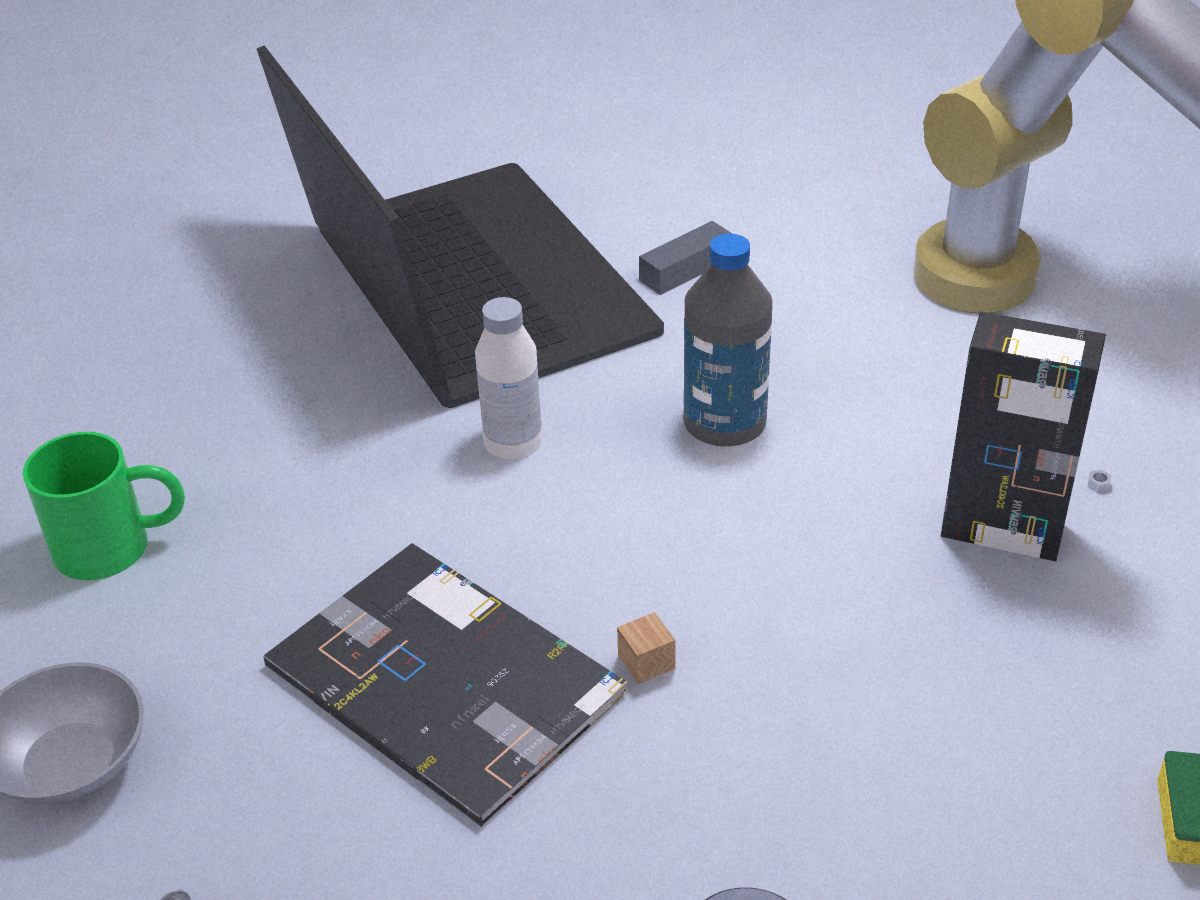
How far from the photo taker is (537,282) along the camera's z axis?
4.849 ft

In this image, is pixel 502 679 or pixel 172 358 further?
pixel 172 358

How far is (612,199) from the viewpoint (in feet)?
5.244

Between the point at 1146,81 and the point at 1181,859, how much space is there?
1.881ft

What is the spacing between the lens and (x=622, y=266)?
1514mm

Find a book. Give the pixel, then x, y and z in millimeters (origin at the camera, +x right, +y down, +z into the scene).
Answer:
[446,681], at (-106, 160, 1131)

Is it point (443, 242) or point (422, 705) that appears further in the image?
point (443, 242)

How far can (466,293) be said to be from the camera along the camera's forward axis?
1.467m

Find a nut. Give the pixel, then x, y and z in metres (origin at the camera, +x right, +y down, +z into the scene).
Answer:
[1097, 478], at (0.388, 0.022, 1.278)

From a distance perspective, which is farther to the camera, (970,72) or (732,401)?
(970,72)

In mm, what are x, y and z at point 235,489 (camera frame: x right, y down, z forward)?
(-289, 31, 1300)

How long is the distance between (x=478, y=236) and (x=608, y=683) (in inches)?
21.95

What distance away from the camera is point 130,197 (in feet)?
5.334

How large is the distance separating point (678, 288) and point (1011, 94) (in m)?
0.341

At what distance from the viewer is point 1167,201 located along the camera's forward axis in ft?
5.145

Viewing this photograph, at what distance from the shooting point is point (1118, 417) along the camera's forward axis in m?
1.335

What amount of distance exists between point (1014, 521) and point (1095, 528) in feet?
0.263

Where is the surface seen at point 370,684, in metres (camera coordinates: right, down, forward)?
(-0.158, 0.162, 1.131)

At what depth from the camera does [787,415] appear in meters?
1.349
